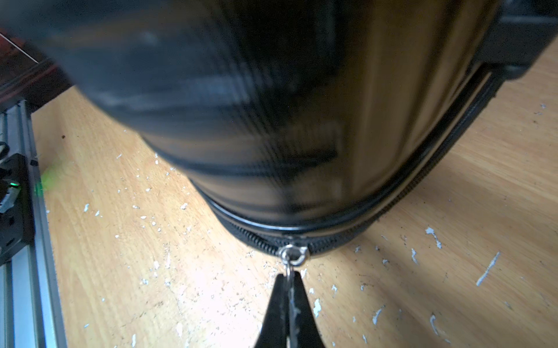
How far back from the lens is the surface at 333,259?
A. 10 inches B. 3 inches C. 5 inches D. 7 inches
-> D.
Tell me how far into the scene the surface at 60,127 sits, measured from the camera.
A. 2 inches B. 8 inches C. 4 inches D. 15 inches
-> D.
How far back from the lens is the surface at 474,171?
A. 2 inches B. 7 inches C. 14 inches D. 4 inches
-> B.
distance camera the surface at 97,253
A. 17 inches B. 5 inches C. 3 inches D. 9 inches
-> D.
